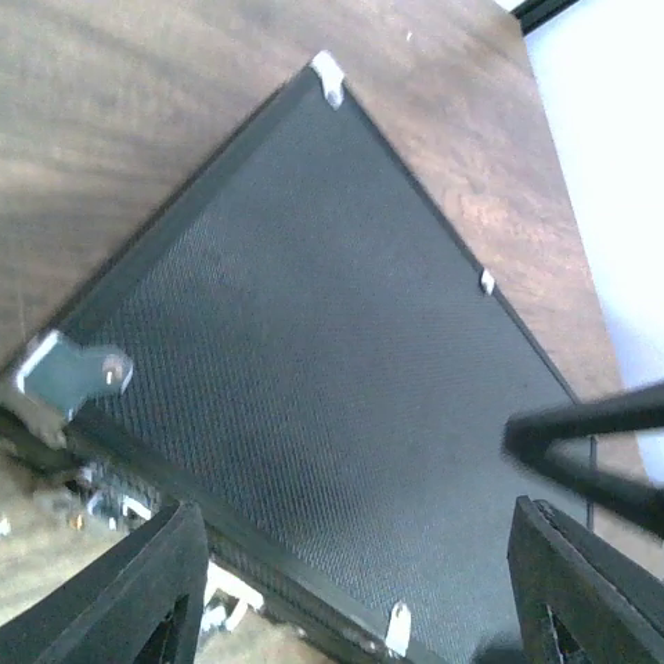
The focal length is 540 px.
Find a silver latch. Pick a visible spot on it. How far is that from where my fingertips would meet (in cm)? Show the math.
Where the fingertips would meet: at (358, 534), depth ≈ 9.5 cm
Silver latch: at (60, 374), depth ≈ 13.2 cm
Ahead = object depth - fingertip depth = 13.2 - 9.5 = 3.7 cm
Right of the fingertips ≈ -7.3 cm
Down from the fingertips ≈ -2.6 cm
Total distance = √(ahead² + right² + down²) = √(3.7² + (-7.3)² + (-2.6)²) = 8.6 cm
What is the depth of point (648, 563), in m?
0.55
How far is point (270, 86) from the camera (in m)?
0.32
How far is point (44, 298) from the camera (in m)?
0.19
